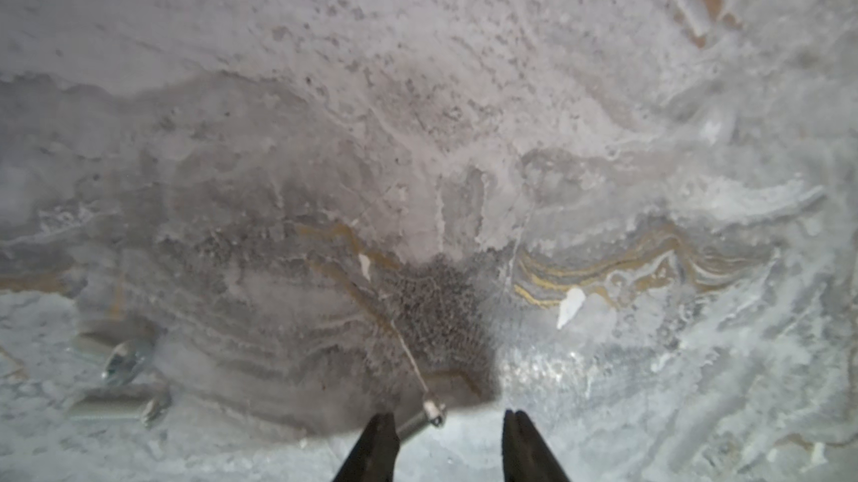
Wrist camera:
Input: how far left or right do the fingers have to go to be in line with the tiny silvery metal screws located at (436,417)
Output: 0.4 cm left
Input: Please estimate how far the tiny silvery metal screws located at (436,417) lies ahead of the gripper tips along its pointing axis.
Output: 0.6 cm
